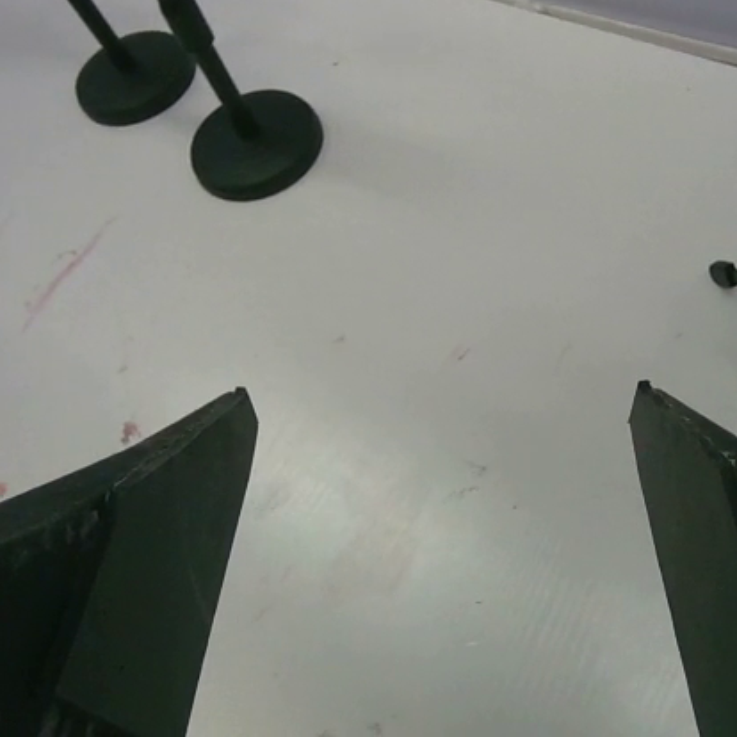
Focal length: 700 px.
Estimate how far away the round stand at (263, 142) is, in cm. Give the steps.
True size ≈ 10.6 cm
Endpoints: (197, 176), (316, 116)
Size in the image = √((316 - 197)² + (176 - 116)²) = 133 px
Depth = focal length · true size / size in the image = 700 · 10.6 / 133 = 55.8 cm
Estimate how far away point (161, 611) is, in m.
0.103
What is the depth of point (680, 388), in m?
0.425
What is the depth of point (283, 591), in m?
0.399
